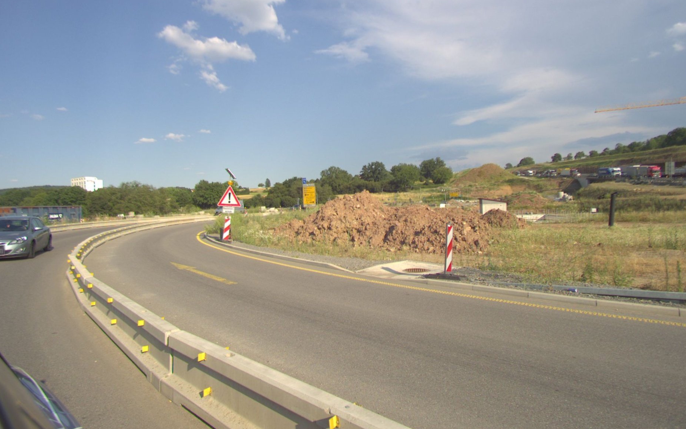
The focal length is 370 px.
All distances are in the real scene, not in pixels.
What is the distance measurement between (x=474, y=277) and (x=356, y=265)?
3.35 metres

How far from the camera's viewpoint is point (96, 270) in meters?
10.2

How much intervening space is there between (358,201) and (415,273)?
1911 cm

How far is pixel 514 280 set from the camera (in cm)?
767

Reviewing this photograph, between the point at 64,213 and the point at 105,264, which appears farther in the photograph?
the point at 64,213

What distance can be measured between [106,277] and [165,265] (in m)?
2.14

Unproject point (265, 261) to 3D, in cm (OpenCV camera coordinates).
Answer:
(-251, 147, 1188)

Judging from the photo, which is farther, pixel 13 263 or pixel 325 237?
pixel 325 237

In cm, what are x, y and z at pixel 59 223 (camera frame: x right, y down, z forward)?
(-2120, 67, 2743)

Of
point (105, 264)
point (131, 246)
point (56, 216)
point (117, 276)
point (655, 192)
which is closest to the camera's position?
point (117, 276)

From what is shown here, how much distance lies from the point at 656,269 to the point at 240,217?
77.9 ft

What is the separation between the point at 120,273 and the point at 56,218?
30.7 metres

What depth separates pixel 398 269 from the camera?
10.2 m

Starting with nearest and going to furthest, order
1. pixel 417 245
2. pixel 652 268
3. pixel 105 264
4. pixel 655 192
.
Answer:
pixel 652 268 < pixel 105 264 < pixel 417 245 < pixel 655 192

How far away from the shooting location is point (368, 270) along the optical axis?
9796mm

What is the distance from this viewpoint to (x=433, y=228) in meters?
16.3

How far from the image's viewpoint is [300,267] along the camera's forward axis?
34.8 ft

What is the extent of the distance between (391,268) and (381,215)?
19789 millimetres

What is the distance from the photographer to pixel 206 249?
16.3 m

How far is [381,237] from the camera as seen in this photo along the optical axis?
18.2 metres

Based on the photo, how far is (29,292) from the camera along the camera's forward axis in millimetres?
7373

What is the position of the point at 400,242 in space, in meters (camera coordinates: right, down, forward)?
(2.63, 1.24, 17.08)

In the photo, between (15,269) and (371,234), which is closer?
(15,269)
